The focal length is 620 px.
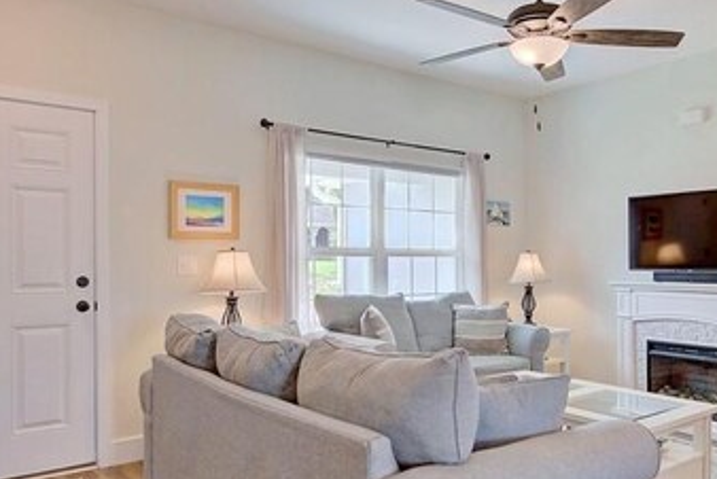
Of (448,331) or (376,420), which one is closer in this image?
(376,420)

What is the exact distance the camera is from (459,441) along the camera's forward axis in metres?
1.52

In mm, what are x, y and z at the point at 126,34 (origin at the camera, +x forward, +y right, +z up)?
(3909, -1328, 1191)

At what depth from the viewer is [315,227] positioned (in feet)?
15.2

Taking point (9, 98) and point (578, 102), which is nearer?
point (9, 98)

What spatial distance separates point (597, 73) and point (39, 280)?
4.20m

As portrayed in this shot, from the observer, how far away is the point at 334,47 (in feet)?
14.8

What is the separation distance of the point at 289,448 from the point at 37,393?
2388 mm

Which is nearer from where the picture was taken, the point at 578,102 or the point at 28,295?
the point at 28,295

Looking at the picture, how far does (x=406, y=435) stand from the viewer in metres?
1.51

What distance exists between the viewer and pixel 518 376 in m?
1.83

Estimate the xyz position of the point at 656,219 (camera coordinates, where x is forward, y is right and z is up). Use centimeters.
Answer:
(452, 228, 15)

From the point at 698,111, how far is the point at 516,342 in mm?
2161

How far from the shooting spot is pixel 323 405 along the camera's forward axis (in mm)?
1803

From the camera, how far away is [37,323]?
3608 millimetres

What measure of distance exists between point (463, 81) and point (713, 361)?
2941 mm

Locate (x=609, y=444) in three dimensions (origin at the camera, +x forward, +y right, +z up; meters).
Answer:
(1.69, 0.72, -0.59)

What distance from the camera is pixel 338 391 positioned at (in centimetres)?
176

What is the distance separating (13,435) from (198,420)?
67.0 inches

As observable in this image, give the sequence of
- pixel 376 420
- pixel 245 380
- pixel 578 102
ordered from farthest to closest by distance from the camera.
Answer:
1. pixel 578 102
2. pixel 245 380
3. pixel 376 420

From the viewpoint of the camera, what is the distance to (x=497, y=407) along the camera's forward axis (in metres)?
1.68

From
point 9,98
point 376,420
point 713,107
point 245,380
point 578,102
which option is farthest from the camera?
point 578,102

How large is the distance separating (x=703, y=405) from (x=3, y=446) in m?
3.57
